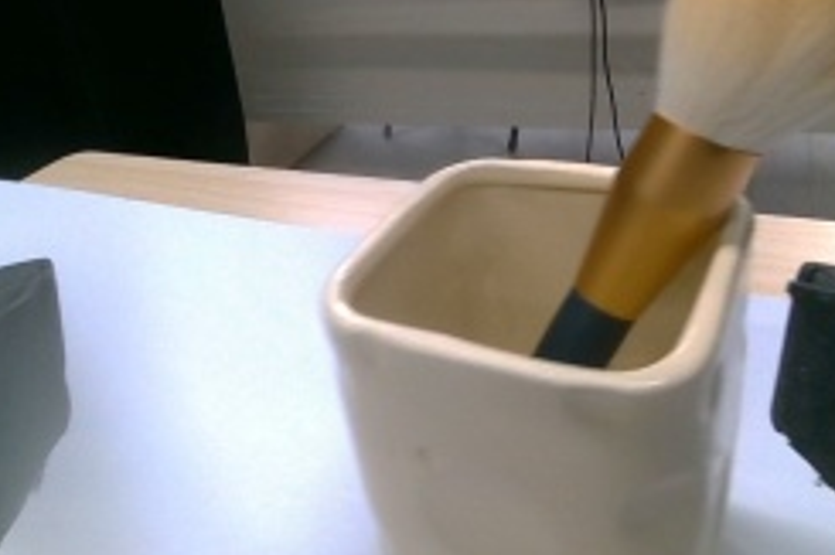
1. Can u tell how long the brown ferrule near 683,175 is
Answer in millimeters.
approx. 44 millimetres
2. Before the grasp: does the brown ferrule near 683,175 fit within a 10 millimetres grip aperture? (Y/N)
N
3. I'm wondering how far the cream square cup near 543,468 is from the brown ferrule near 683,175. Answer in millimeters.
approx. 67 millimetres
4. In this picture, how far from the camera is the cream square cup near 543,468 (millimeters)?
approx. 142 millimetres
